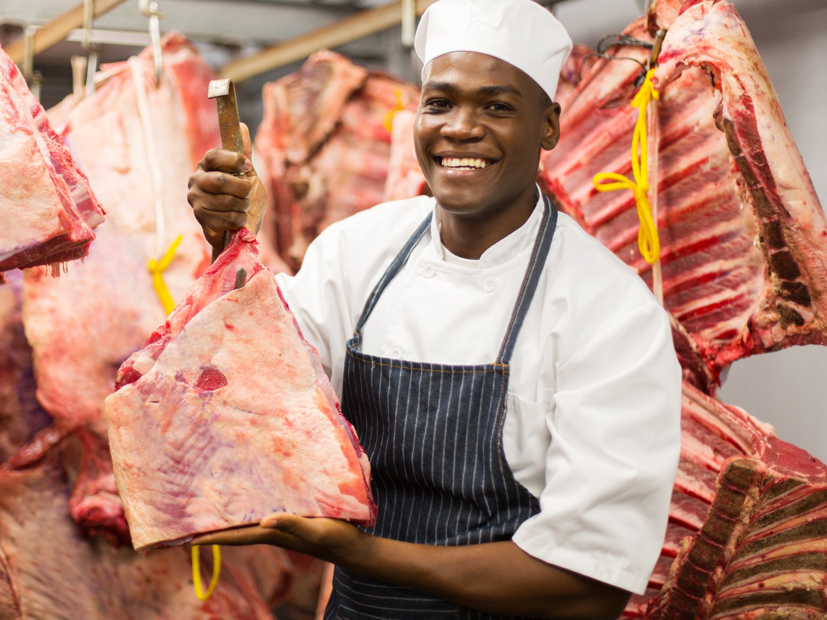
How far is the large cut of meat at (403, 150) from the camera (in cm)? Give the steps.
Edges: (411, 110), (401, 199)
Physical size ~ 26.8 cm
Size in the image = sqrt((411 - 401)**2 + (199 - 110)**2) = 90 px
Focal length ~ 850 px
Distance = focal length * physical size / size in the image = 850 * 26.8 / 90 = 253.1 cm
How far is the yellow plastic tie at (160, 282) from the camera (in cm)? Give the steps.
Edges: (177, 236), (168, 315)
Physical size ~ 20.2 cm
Size in the image = sqrt((177 - 168)**2 + (315 - 236)**2) = 80 px
Distance = focal length * physical size / size in the image = 850 * 20.2 / 80 = 214.6 cm
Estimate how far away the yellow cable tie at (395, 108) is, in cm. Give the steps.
Edges: (401, 93), (386, 130)
Physical size ~ 13.2 cm
Size in the image = sqrt((401 - 386)**2 + (130 - 93)**2) = 40 px
Distance = focal length * physical size / size in the image = 850 * 13.2 / 40 = 280.5 cm
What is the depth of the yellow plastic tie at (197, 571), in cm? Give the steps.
Edges: (199, 546), (200, 600)
Physical size ~ 13.1 cm
Size in the image = sqrt((200 - 199)**2 + (600 - 546)**2) = 54 px
Distance = focal length * physical size / size in the image = 850 * 13.1 / 54 = 206.2 cm
